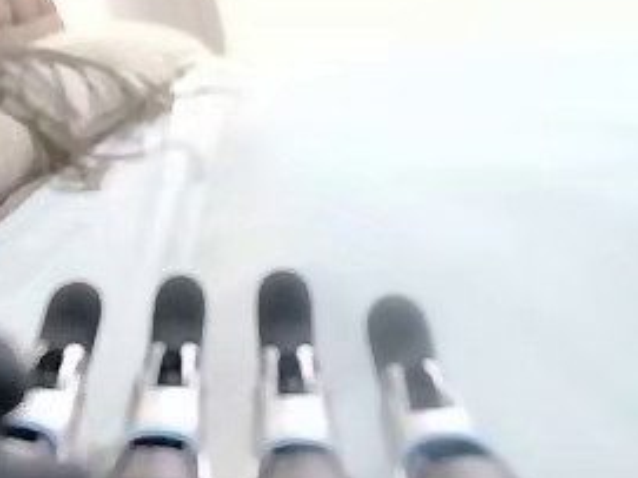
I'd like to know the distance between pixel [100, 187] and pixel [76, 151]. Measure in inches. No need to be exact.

~7 in

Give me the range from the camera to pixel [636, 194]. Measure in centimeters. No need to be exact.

That's 43 cm.

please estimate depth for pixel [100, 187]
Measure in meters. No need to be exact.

Estimated at 0.84 m.

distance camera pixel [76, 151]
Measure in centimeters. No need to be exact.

98 cm.

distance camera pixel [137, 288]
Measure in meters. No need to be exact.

0.55 m, roughly.

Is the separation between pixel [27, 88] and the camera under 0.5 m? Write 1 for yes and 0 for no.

0

